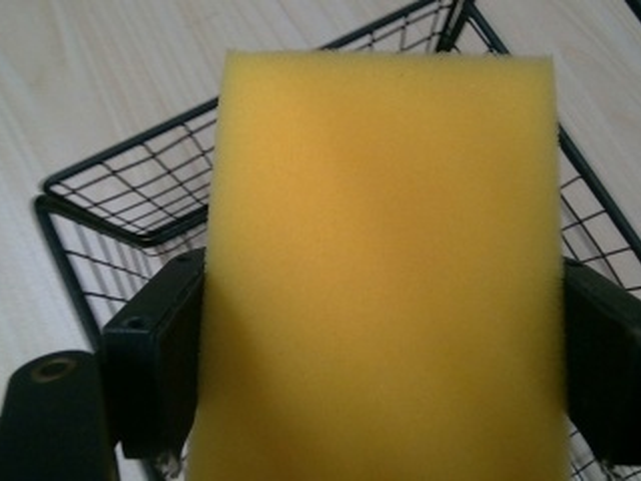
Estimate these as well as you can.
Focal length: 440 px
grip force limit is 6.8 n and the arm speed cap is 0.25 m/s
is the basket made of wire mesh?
yes, it is
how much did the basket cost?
can't tell from the photo
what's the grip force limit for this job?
the grip force limit is 6.8 n.
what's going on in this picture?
a black gripper is holding a yellow sponge over a black wire basket on a light wood-look surface.
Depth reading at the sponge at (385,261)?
0.081 m.
